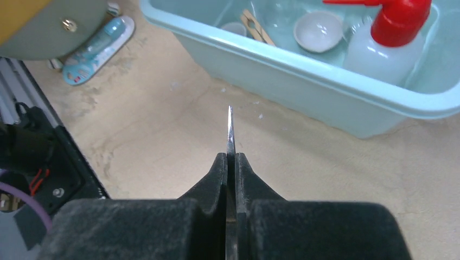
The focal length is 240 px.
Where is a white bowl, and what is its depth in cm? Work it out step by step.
Pixel: (319, 31)
Endpoints: (293, 31), (343, 31)
Size in pixels = 343 − 293 = 50 px
Real size ≈ 6.7 cm
Depth = focal length × real size / size in pixels = 240 × 6.7 / 50 = 32.2 cm
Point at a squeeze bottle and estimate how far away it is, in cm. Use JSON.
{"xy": [385, 51], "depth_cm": 20.5}
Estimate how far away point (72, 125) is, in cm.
39.8
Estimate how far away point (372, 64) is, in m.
0.22
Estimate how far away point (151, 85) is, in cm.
38.5
